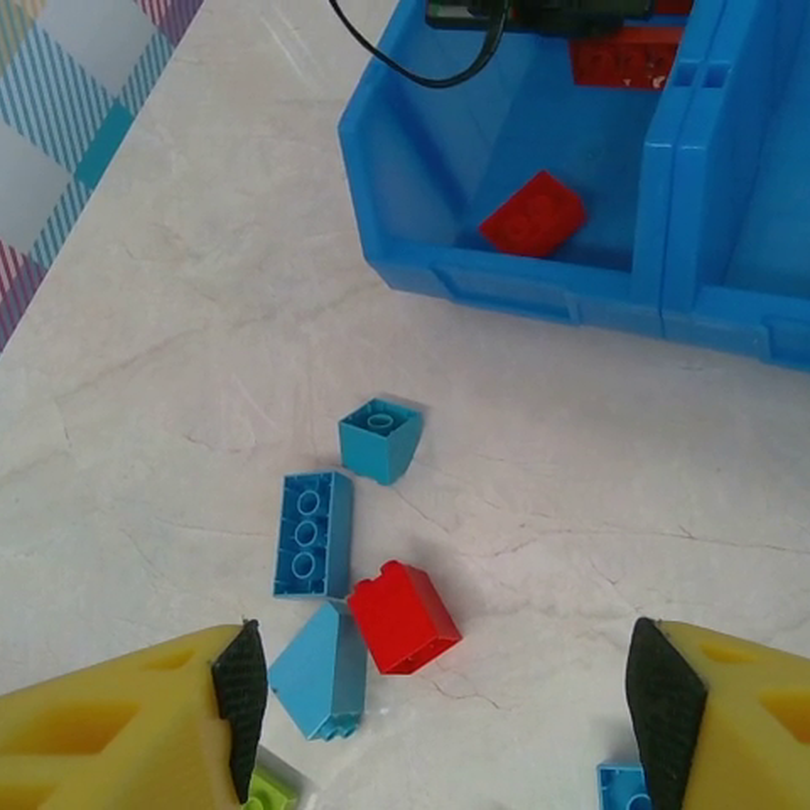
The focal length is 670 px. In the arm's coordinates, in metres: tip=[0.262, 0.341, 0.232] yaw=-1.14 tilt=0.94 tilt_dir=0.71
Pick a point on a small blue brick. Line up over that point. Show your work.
Small blue brick: at (380, 437)
Going straight down, the gripper lands at: (629, 688)
Offset right in the picture ≈ -0.103 m
Offset up in the picture ≈ 0.117 m
Picture right, in the arm's axes = (cos(yaw), sin(yaw)) = (cos(-1.14), sin(-1.14)) = (0.418, -0.909)
Picture up, in the arm's axes = (-sin(yaw), cos(yaw)) = (0.909, 0.418)
Move = offset right × picture right + offset up × picture up = -0.103 × (0.418, -0.909) + 0.117 × (0.909, 0.418) = (0.063, 0.143) m
Target = tip + move = (0.262, 0.341) + (0.063, 0.143) = (0.325, 0.484) m
Distance to move = √(0.063² + 0.143²) = 0.156 m
Lined up before moving (within 0.02 m)? 0.156 ≥ 0.02, so no
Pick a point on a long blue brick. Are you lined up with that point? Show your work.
Long blue brick: at (313, 532)
Going straight down, the gripper lands at: (629, 688)
Offset right in the picture ≈ -0.150 m
Offset up in the picture ≈ 0.078 m
Picture right, in the arm's axes = (cos(yaw), sin(yaw)) = (cos(-1.14), sin(-1.14)) = (0.418, -0.909)
Picture up, in the arm's axes = (-sin(yaw), cos(yaw)) = (0.909, 0.418)
Move = offset right × picture right + offset up × picture up = -0.150 × (0.418, -0.909) + 0.078 × (0.909, 0.418) = (0.008, 0.169) m
Target = tip + move = (0.262, 0.341) + (0.008, 0.169) = (0.270, 0.510) m
Distance to move = √(0.008² + 0.169²) = 0.169 m
Lined up (within 0.02 m)? 0.169 ≥ 0.02, so no
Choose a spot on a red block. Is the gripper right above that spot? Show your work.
Red block: at (402, 615)
Going straight down, the gripper lands at: (629, 688)
Offset right in the picture ≈ -0.090 m
Offset up in the picture ≈ 0.031 m
Picture right, in the arm's axes = (cos(yaw), sin(yaw)) = (cos(-1.14), sin(-1.14)) = (0.418, -0.909)
Picture up, in the arm's axes = (-sin(yaw), cos(yaw)) = (0.909, 0.418)
Move = offset right × picture right + offset up × picture up = -0.090 × (0.418, -0.909) + 0.031 × (0.909, 0.418) = (-0.009, 0.095) m
Target = tip + move = (0.262, 0.341) + (-0.009, 0.095) = (0.253, 0.436) m
Distance to move = √((-0.009)² + 0.095²) = 0.095 m
Lined up (within 0.02 m)? 0.095 ≥ 0.02, so no
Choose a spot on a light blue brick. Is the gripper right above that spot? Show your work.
Light blue brick: at (319, 672)
Going straight down, the gripper lands at: (629, 688)
Offset right in the picture ≈ -0.131 m
Offset up in the picture ≈ 0.009 m
Picture right, in the arm's axes = (cos(yaw), sin(yaw)) = (cos(-1.14), sin(-1.14)) = (0.418, -0.909)
Picture up, in the arm's axes = (-sin(yaw), cos(yaw)) = (0.909, 0.418)
Move = offset right × picture right + offset up × picture up = -0.131 × (0.418, -0.909) + 0.009 × (0.909, 0.418) = (-0.047, 0.123) m
Target = tip + move = (0.262, 0.341) + (-0.047, 0.123) = (0.215, 0.464) m
Distance to move = √((-0.047)² + 0.123²) = 0.132 m
Lined up (within 0.02 m)? 0.132 ≥ 0.02, so no
